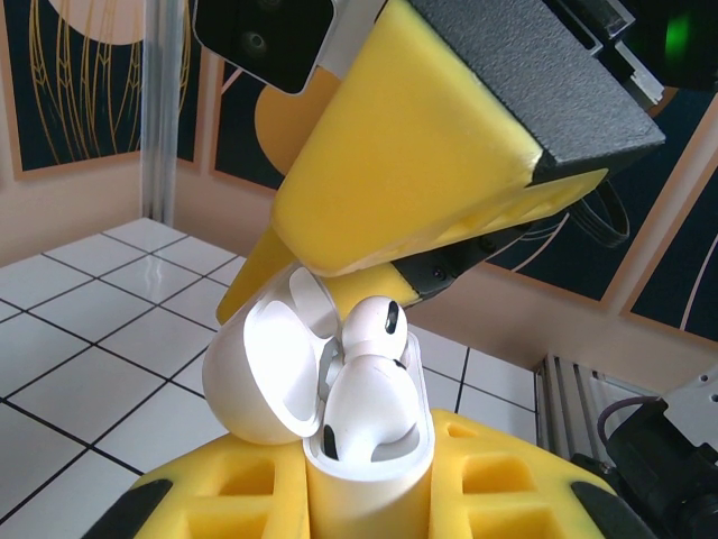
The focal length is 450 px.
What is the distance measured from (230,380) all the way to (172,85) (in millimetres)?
783

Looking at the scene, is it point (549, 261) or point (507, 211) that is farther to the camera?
point (549, 261)

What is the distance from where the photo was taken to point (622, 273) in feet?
2.059

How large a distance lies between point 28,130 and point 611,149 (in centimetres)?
68.9

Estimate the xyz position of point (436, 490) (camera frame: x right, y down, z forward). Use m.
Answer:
(0.011, 0.030, 0.061)

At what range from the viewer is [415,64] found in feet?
0.210

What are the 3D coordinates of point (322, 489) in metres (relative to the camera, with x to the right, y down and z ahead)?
(-0.005, 0.032, 0.065)

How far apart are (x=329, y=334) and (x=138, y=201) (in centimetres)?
81.0

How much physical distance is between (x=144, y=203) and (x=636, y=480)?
81.5cm

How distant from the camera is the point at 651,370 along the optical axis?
2.176 feet

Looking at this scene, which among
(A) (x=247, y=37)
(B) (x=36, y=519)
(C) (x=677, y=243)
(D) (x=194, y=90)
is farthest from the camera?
(D) (x=194, y=90)

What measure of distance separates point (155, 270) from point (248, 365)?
0.647 meters

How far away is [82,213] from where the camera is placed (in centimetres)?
68.0

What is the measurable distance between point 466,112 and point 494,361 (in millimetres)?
633

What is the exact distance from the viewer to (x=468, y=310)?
0.719 meters

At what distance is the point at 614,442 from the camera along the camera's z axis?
1.271ft

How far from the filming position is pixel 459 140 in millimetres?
64

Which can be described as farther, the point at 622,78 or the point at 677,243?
the point at 677,243

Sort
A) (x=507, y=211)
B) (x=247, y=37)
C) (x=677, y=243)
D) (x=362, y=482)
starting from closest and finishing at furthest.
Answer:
(x=362, y=482), (x=507, y=211), (x=247, y=37), (x=677, y=243)

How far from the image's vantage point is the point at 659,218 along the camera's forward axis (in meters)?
0.587

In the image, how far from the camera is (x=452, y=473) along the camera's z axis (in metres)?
0.065

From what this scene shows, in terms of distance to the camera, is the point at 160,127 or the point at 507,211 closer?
the point at 507,211

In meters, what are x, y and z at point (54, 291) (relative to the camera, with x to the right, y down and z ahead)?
(-0.379, 0.024, 0.551)
